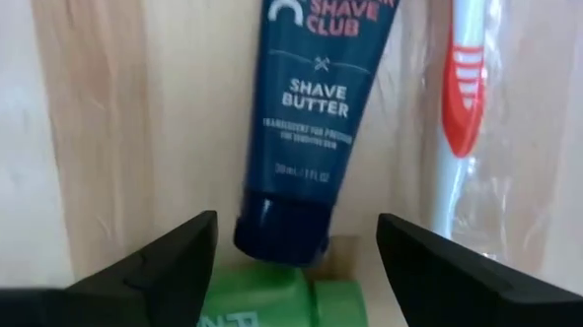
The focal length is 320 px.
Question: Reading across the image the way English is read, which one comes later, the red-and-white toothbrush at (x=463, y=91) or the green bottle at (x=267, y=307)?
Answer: the red-and-white toothbrush

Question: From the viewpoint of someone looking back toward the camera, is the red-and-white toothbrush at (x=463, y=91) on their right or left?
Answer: left

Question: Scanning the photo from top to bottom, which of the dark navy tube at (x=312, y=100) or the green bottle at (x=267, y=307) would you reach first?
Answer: the dark navy tube

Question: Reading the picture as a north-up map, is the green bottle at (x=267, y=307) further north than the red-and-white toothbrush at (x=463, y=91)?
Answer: no

